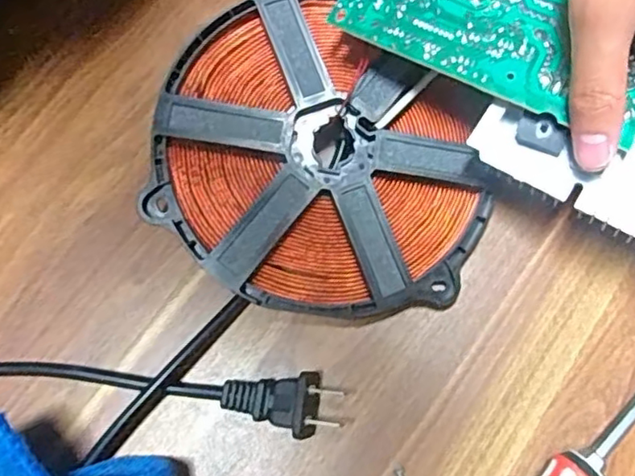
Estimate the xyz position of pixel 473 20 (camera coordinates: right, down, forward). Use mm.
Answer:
(72, -100, 271)

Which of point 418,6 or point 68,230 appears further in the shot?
point 68,230

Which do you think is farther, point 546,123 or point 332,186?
point 332,186

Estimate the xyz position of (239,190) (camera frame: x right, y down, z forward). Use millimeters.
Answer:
(-36, -23, 290)

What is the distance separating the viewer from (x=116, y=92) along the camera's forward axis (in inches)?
12.76

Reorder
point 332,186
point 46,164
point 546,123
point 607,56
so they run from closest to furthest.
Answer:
point 607,56 < point 546,123 < point 332,186 < point 46,164

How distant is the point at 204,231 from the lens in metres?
0.286

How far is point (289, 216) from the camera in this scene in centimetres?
28.2

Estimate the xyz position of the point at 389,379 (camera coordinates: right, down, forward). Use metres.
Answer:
(0.034, 0.064, 0.280)

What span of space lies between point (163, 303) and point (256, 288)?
4.6 centimetres

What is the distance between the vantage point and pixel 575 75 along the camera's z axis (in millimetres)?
234

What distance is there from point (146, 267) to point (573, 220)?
0.208 metres

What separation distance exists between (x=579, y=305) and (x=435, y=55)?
0.445 feet

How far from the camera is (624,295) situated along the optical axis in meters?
0.281

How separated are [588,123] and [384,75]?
3.98 inches

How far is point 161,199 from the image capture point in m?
0.288

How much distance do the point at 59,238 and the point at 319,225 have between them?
12.5cm

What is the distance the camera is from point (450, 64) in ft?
0.871

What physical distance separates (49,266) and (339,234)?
0.137m

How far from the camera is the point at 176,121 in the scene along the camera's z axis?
0.289 meters

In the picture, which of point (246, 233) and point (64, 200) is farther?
point (64, 200)

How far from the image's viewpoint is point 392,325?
0.285 meters

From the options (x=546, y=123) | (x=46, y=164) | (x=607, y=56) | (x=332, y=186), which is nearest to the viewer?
(x=607, y=56)
